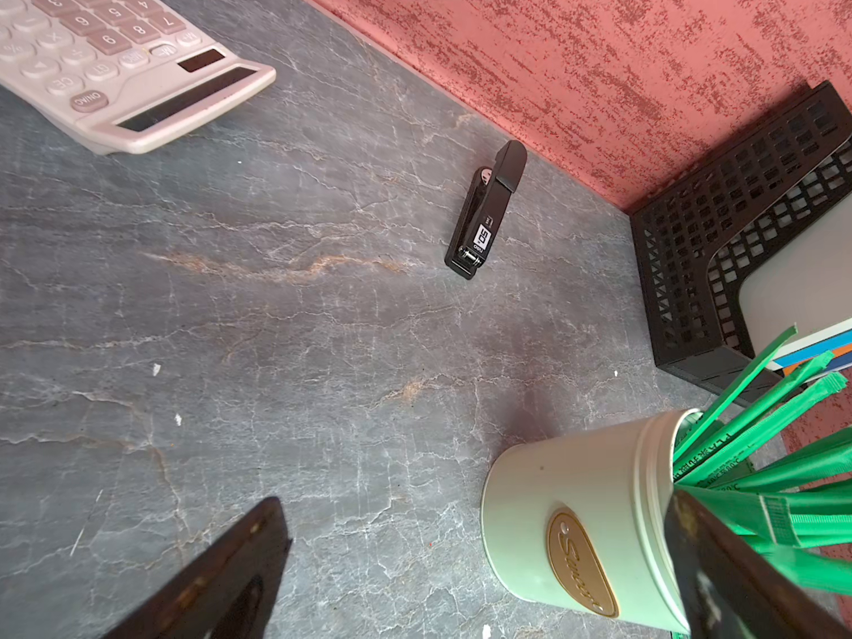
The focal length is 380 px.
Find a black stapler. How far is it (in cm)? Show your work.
Pixel: (496, 179)
Endpoints: (457, 272), (512, 140)
Apparent size = sqrt((512 - 457)^2 + (272 - 140)^2) = 143 px
True size ≈ 14.8 cm
Depth = focal length * true size / apparent size = 380 * 14.8 / 143 = 39.3 cm
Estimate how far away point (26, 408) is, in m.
0.178
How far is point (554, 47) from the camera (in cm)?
45.4
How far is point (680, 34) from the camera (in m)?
0.436
